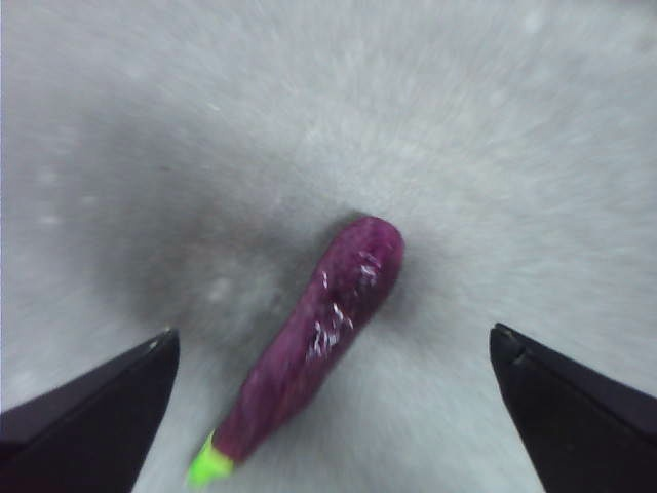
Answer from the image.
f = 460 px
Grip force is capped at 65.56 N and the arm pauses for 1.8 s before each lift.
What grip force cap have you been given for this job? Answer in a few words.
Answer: 65.56 N
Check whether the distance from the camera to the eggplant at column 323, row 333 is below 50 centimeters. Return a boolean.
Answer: true
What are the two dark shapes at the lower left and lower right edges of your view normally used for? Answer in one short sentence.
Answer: They are gripper fingers, used for grasping and holding objects.
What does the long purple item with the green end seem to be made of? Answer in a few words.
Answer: Smooth, glossy plastic, it seems.
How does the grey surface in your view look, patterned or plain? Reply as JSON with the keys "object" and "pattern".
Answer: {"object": "grey surface", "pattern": "mottled with blurry light patches"}
